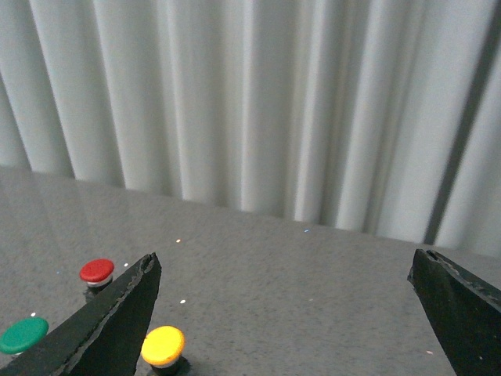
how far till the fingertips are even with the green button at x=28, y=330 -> 10.9 centimeters.
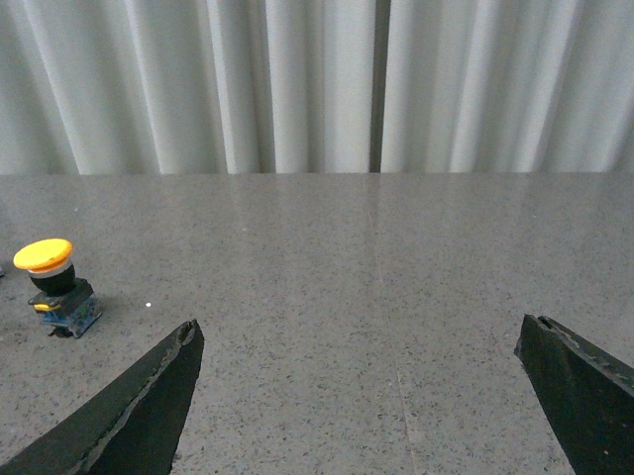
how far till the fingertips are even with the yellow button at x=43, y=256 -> 17.4 centimeters.
